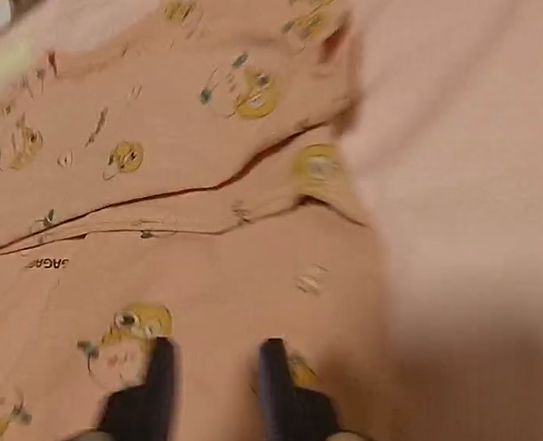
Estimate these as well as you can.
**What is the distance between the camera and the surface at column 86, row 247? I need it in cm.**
23.0 centimeters

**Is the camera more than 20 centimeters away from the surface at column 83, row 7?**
yes

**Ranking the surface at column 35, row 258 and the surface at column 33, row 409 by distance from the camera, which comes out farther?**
the surface at column 35, row 258

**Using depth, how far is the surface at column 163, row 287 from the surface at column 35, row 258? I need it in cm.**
9.2 centimeters

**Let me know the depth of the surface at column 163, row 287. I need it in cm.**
20.6 centimeters

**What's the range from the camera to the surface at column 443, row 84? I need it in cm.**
20.5 centimeters

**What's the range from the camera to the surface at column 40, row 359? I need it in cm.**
20.3 centimeters

